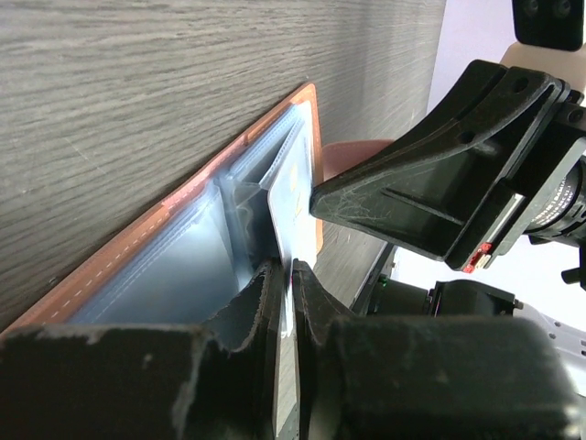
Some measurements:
Looking at this photo, what's the depth of the point at (539, 110)?
Answer:
15.8 cm.
So how far away from us is the point at (287, 82) in this picture?
Answer:
15.1 cm.
State how much farther from the camera the point at (237, 173) is than the point at (146, 147).
Answer:
2.5 cm.
distance from camera to the point at (260, 28)?
Answer:
12.6 cm.
I want the one farther from the camera, the point at (290, 225) or the point at (316, 286).
Answer:
The point at (290, 225).
